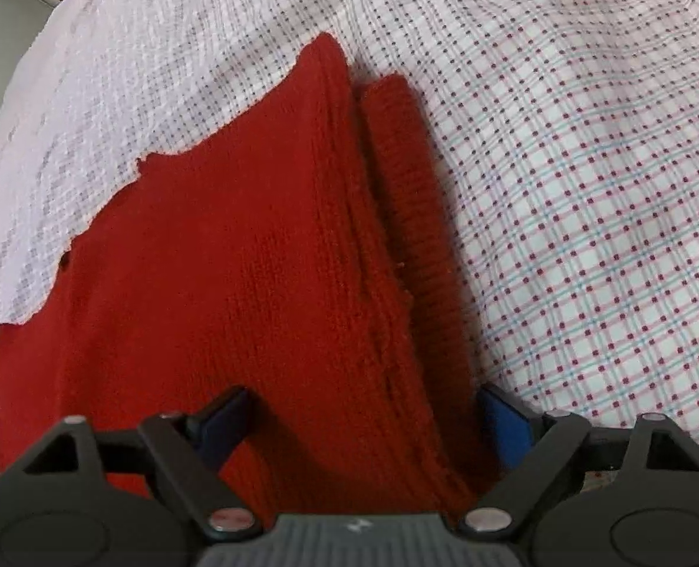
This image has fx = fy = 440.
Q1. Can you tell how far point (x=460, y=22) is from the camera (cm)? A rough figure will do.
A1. 16 cm

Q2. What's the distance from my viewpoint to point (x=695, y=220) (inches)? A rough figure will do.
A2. 4 in

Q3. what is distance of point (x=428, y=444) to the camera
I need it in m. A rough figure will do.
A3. 0.12 m

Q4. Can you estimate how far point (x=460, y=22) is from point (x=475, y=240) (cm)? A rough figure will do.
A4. 10 cm

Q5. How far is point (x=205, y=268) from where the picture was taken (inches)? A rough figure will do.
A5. 8 in

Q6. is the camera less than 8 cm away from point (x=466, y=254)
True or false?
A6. false

